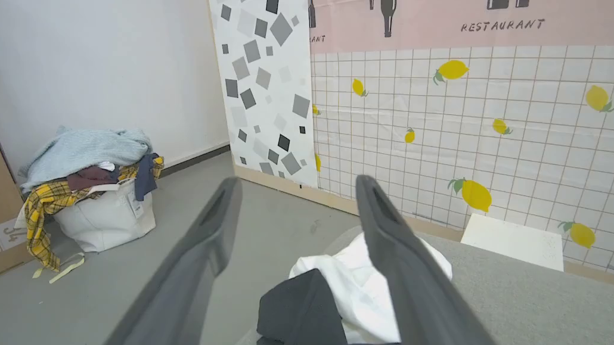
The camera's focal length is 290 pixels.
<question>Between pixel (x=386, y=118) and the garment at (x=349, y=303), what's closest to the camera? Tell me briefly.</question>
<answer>The closer one is the garment at (x=349, y=303).</answer>
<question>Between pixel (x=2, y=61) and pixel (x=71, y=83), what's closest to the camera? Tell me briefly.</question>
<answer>The closer one is pixel (x=2, y=61).</answer>
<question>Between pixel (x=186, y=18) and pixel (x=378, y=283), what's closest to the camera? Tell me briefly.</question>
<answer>The closer one is pixel (x=378, y=283).</answer>
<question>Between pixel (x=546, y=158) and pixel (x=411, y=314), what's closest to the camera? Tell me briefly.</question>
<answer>The closer one is pixel (x=411, y=314).</answer>
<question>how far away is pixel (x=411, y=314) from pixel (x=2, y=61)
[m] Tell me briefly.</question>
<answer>My estimate is 1.653m.</answer>
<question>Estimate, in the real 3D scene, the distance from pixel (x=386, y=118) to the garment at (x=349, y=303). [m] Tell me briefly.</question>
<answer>approx 0.783m</answer>
